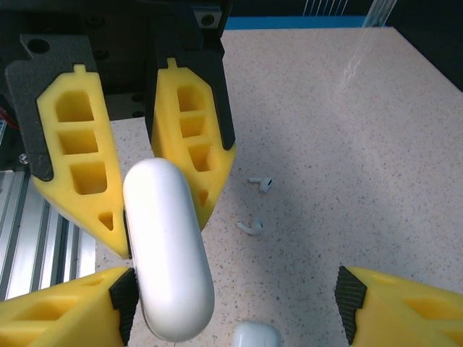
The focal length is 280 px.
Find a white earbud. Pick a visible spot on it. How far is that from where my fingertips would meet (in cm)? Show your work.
Where the fingertips would meet: at (236, 281), depth ≈ 9.3 cm
White earbud: at (256, 229), depth ≈ 34.3 cm
Ahead = object depth - fingertip depth = 34.3 - 9.3 = 25.0 cm
Right of the fingertips ≈ 2.7 cm
Down from the fingertips ≈ 3.0 cm
Distance = √(ahead² + right² + down²) = √(25.0² + 2.7² + 3.0²) = 25.3 cm
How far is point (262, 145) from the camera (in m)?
0.44
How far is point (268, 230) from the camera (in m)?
0.35
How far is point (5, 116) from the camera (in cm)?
36.7
